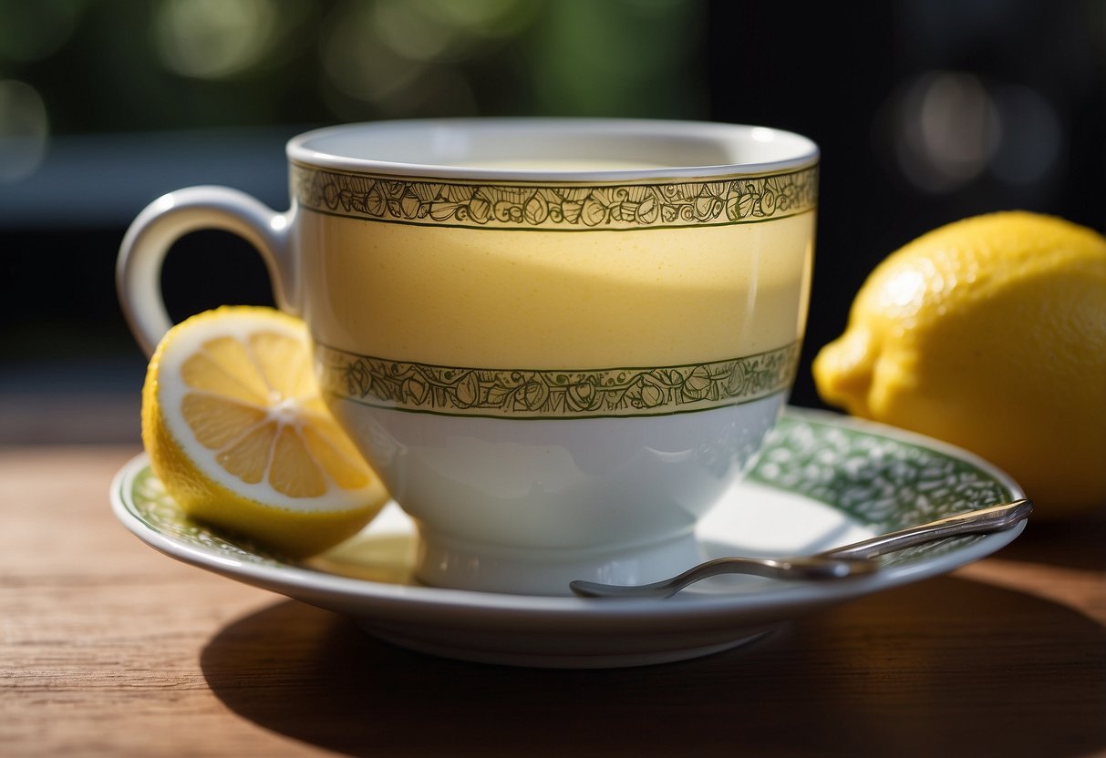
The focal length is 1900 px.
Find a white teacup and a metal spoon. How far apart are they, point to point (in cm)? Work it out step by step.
White teacup: at (533, 322), depth ≈ 29.4 cm
Metal spoon: at (827, 559), depth ≈ 27.5 cm
Offset across the image ≈ 5.5 cm
Depth offset = 29.4 − 27.5 = 1.9 cm
Distance = √(offset across the image² + depth offset²) = √(5.5² + 1.9²) = 5.8 cm
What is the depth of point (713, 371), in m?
0.305
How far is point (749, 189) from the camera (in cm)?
30.0
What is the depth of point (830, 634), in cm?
31.1
